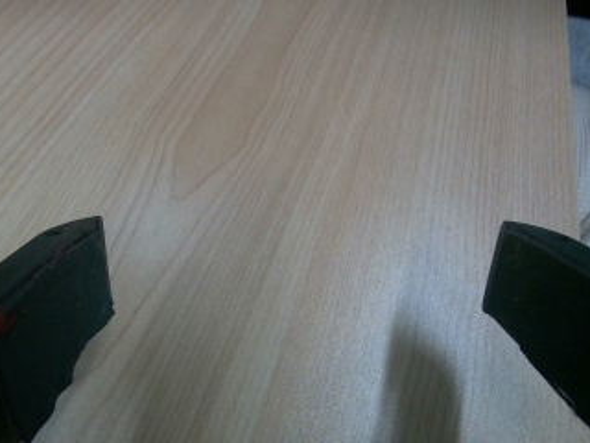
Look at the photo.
Question: I'd like the distance from the camera to pixel (67, 414).
Answer: 9.4 centimetres.

Question: depth from camera for pixel (11, 270)
Answer: 6.2 centimetres.

Question: Find the depth of pixel (24, 56).
Answer: 15.9 centimetres.

Question: How far from pixel (24, 56) is pixel (319, 141)?
Answer: 13.1 centimetres.

Question: Distance, pixel (11, 270) to pixel (98, 373)?
Answer: 4.9 centimetres.

Question: From where this photo was taken, how far away is pixel (122, 412)?
Answer: 9.6 centimetres.

Question: For pixel (506, 390) and pixel (319, 141), which is farther from the camera?
Answer: Pixel (319, 141).

Question: Checking: how far is pixel (98, 373) from my camera right now?
Answer: 9.9 centimetres.

